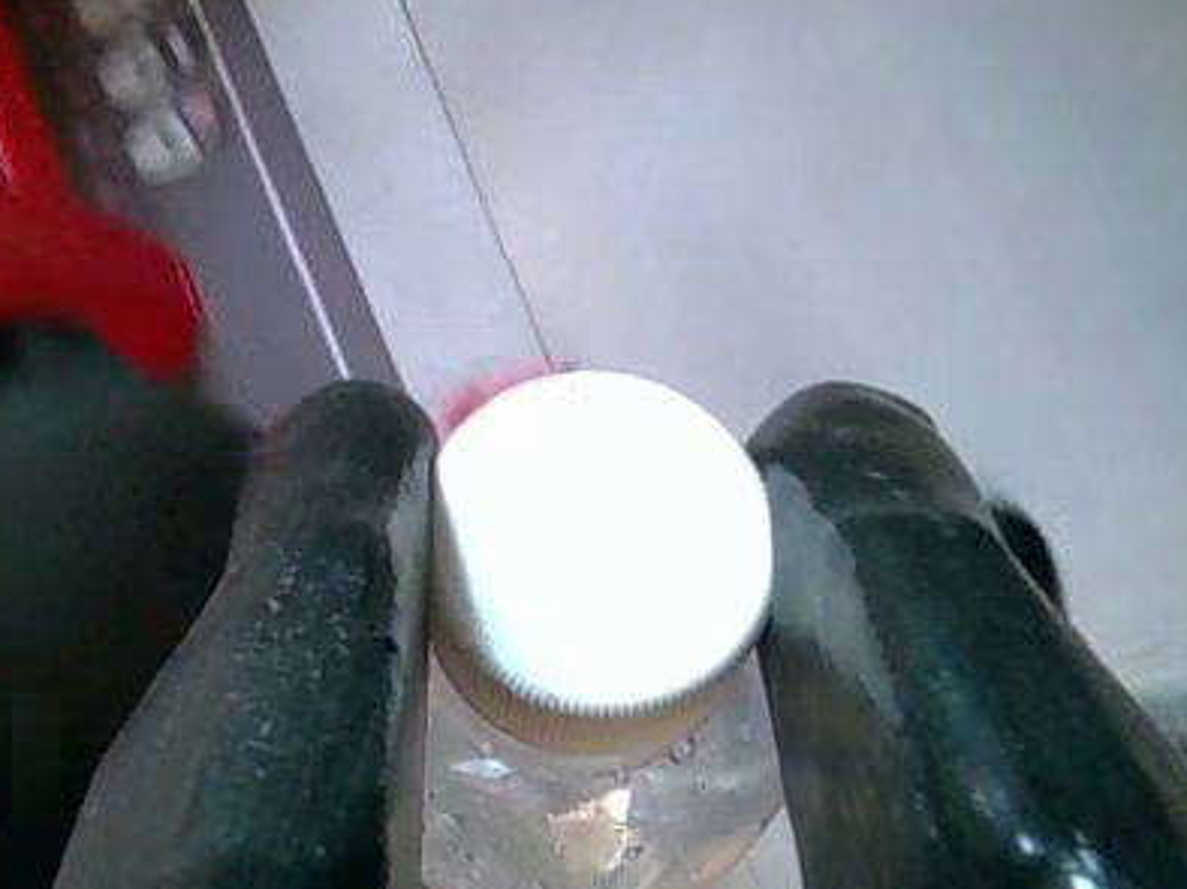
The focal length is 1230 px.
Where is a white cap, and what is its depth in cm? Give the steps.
Location: (604, 556)
Opposite edges: (602, 375), (602, 751)
Size in the image = 751 - 375 = 376 px
Physical size ≈ 2.9 cm
Depth = focal length · physical size / size in the image = 1230 · 2.9 / 376 = 9.5 cm
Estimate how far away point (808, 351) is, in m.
0.652
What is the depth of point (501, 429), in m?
0.096
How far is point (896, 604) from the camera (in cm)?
6.8
